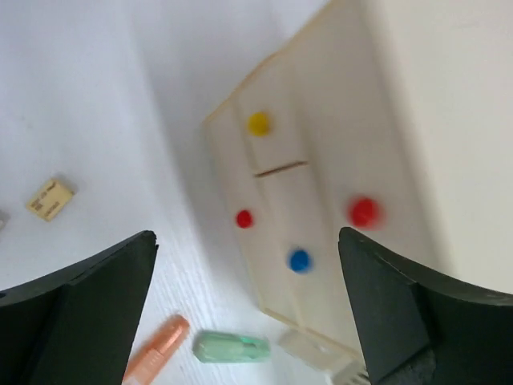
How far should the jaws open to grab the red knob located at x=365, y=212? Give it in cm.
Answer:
approx. 1.9 centimeters
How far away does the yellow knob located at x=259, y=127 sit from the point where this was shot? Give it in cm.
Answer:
approx. 24.4 centimeters
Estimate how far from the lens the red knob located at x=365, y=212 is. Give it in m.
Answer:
approx. 0.177 meters
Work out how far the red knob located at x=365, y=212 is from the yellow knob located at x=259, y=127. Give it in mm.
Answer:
approx. 109 millimeters
